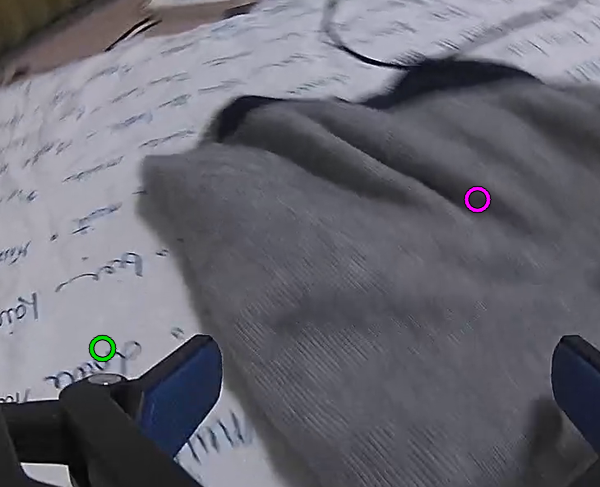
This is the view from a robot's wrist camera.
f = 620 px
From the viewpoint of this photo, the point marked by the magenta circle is 0.25 m away.
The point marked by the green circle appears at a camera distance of 0.28 m.
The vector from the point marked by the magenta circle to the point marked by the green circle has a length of 0.18 m.
